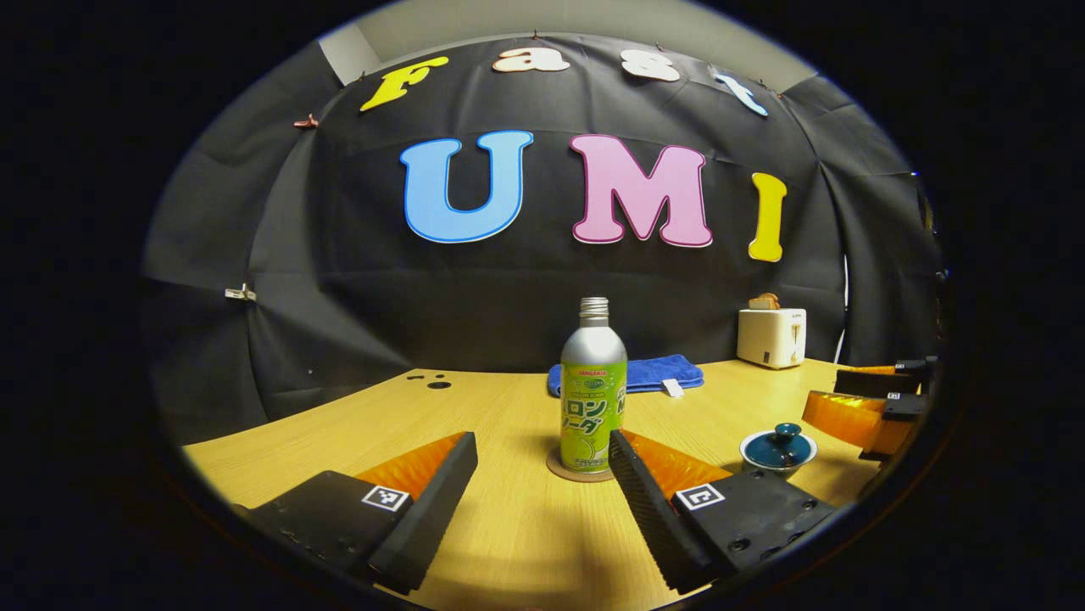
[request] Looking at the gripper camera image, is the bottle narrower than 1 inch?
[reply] No.
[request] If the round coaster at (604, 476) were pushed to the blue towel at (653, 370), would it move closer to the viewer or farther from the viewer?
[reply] Farther.
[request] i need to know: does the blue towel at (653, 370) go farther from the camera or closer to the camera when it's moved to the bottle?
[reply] Closer.
